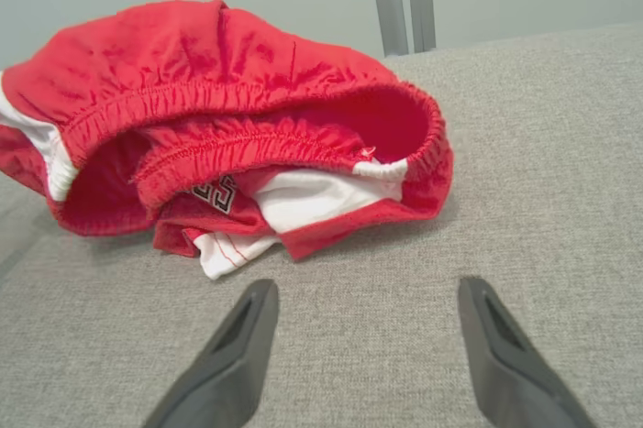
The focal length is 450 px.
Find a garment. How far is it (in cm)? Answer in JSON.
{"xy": [210, 129], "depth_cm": 19.3}
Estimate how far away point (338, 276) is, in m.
0.197
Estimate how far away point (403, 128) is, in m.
0.193
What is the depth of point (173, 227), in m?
0.215
